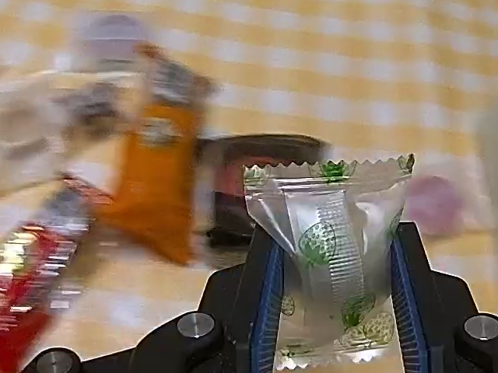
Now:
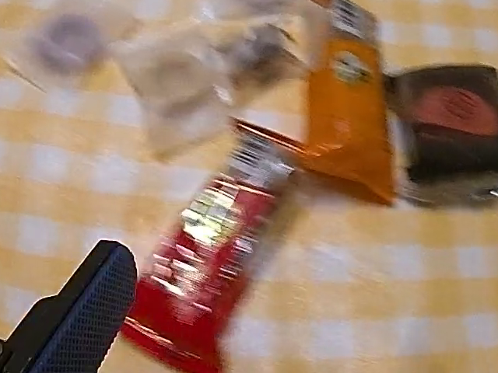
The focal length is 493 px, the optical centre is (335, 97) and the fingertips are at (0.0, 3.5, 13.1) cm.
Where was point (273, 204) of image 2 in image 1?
[72, 251]
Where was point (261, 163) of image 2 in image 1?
[66, 212]
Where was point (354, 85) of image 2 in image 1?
[159, 149]
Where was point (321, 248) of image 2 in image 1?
[118, 295]
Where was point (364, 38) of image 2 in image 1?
[187, 102]
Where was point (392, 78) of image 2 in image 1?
[207, 144]
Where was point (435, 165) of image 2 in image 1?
[226, 233]
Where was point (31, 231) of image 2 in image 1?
out of view
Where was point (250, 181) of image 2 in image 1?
[53, 227]
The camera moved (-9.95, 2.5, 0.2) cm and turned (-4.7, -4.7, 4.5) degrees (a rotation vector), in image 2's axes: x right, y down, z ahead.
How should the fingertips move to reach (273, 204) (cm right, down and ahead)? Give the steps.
Same point in image 1: (72, 251)
Lens distortion: too large to triangulate
Depth ≈ 28.1 cm
Right of the camera = (x − centre x) × depth ÷ focal length = (273 − 335) × 28.1 ÷ 493 = -3.5 cm
Down from the camera = (y − centre y) × depth ÷ focal length = (204 − 97) × 28.1 ÷ 493 = 6.1 cm
From the fingertips = (right, down, depth) − fingertips = (-3.5, 6.1, 28.1) − (0.0, 3.5, 13.1) = (-3.5, 2.6, 15.0) cm
Between the fingers? no
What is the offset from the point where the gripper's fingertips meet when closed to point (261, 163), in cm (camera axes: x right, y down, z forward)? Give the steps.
Same point in image 1: (66, 212)
Lens distortion: too large to triangulate
Depth ≈ 28.7 cm
Right of the camera = (x − centre x) × depth ÷ focal length = (261 − 335) × 28.7 ÷ 493 = -4.3 cm
Down from the camera = (y − centre y) × depth ÷ focal length = (163 − 97) × 28.7 ÷ 493 = 3.8 cm
From the fingertips = (right, down, depth) − fingertips = (-4.3, 3.8, 28.7) − (0.0, 3.5, 13.1) = (-4.3, 0.3, 15.6) cm
Between the fingers? no
